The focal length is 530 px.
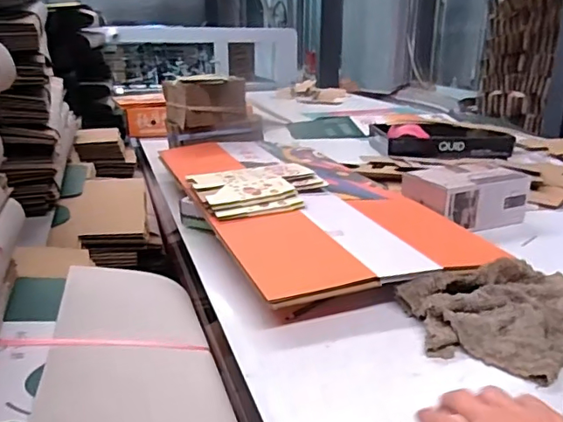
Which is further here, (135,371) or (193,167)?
(193,167)

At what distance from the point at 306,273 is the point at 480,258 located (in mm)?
276

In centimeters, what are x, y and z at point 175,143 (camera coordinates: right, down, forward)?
(-29.6, -18.6, 146.7)

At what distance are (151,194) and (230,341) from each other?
3.680 feet

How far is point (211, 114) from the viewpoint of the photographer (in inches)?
55.61

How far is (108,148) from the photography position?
1742 mm

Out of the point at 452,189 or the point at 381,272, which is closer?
the point at 381,272

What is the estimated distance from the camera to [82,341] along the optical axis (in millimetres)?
602

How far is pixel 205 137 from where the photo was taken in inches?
57.14

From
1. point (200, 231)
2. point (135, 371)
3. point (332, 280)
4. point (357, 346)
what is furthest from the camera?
point (200, 231)

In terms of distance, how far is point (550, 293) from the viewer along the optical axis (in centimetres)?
72.6

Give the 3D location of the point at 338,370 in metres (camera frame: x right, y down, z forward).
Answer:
(0.066, 0.184, 0.601)

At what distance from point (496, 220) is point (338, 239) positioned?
0.421 meters

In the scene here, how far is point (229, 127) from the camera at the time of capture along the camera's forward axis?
4.779 feet

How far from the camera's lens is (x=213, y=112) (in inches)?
55.68

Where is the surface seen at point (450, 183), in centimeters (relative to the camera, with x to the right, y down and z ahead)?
(32.2, -5.1, 101.1)

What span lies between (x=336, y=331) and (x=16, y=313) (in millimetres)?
406

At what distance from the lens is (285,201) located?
950mm

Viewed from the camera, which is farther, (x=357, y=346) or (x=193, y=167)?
(x=193, y=167)

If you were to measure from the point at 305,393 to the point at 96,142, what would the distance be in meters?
1.381

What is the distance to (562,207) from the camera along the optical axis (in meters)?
1.186

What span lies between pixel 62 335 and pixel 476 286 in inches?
21.41

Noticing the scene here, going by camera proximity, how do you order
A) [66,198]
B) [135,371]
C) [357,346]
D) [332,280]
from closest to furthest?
[135,371] < [357,346] < [332,280] < [66,198]
